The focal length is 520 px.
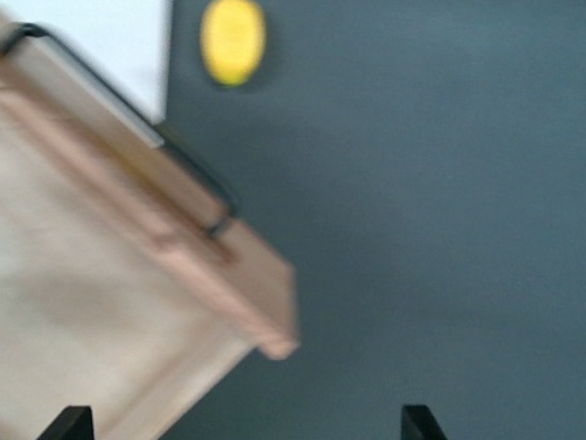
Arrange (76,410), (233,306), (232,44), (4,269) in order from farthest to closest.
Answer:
1. (232,44)
2. (4,269)
3. (233,306)
4. (76,410)

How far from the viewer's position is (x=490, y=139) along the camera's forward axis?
56.7cm

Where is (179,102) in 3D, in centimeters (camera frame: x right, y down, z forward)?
(-12.0, -12.4, 55.2)

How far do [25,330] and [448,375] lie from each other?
494 mm

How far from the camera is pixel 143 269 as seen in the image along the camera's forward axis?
1.083 feet

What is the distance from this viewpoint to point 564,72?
549 mm

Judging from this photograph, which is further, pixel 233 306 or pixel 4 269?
pixel 4 269

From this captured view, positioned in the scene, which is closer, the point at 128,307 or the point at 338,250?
the point at 128,307

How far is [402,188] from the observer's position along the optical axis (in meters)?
0.580

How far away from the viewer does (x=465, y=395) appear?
0.655m

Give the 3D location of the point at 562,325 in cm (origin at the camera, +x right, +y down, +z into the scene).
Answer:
(32.2, 12.6, 63.0)

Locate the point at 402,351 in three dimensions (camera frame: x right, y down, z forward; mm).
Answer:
(132, 160, 636)

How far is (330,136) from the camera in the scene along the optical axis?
1.850 ft

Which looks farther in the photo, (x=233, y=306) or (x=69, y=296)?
(x=69, y=296)

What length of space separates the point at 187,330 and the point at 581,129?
1.536 feet

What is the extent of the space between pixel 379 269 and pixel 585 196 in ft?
0.785

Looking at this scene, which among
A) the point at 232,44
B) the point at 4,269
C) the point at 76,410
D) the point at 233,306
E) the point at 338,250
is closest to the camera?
the point at 76,410

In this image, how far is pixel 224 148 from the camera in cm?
56.6

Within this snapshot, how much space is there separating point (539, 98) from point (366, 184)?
0.198 metres

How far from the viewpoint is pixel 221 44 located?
501 mm

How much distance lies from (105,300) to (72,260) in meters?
0.034

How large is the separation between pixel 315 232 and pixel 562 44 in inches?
12.54

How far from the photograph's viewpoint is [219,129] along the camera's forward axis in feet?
1.838
